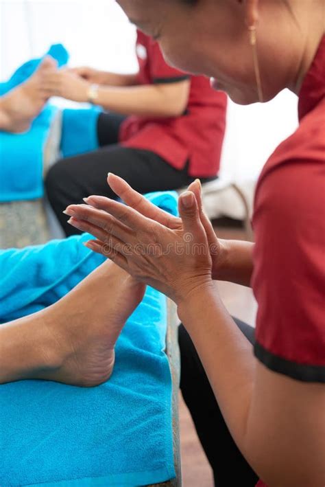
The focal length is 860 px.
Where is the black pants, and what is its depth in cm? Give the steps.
Position in the image: (103, 163)
Endpoints: (45, 185), (212, 178)
Apparent size = √((212 - 45)² + (185 - 178)²) = 167 px
Real size ≈ 44.2 cm
Distance = focal length × real size / apparent size = 860 × 44.2 / 167 = 227.6 cm
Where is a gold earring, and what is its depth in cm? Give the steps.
Position in the image: (256, 60)
Endpoints: (251, 25), (261, 102)
Apparent size = √((261 - 251)² + (102 - 25)²) = 78 px
Real size ≈ 9.3 cm
Distance = focal length × real size / apparent size = 860 × 9.3 / 78 = 102.5 cm
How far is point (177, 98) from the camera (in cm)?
225.3
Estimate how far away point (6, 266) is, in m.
1.533
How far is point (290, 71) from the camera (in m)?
1.072
